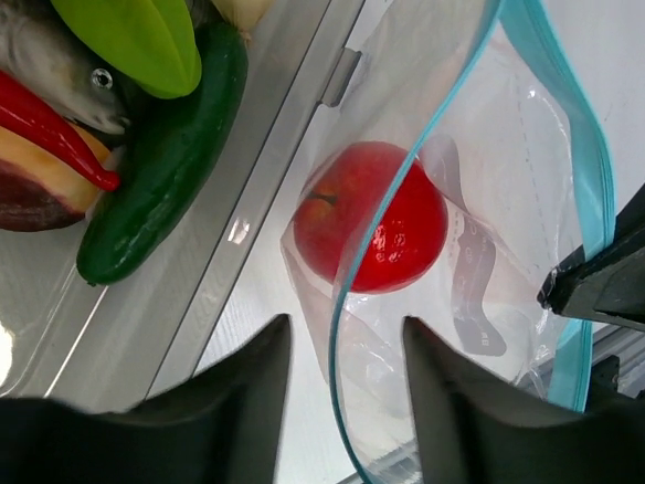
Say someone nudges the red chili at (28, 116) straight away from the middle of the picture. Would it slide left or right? left
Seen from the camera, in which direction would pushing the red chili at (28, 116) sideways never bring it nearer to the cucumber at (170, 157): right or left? left
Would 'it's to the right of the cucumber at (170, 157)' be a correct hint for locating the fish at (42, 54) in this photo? no
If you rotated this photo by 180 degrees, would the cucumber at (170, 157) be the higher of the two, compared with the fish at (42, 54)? yes
